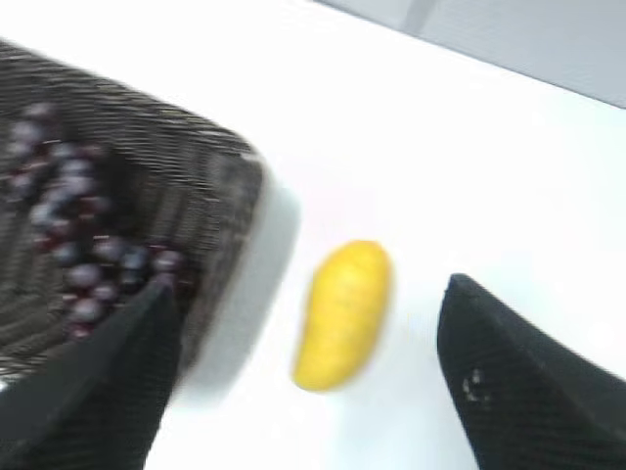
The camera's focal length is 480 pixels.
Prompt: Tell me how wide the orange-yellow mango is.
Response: 6.0 cm.

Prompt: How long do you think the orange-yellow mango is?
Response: 11.2 cm.

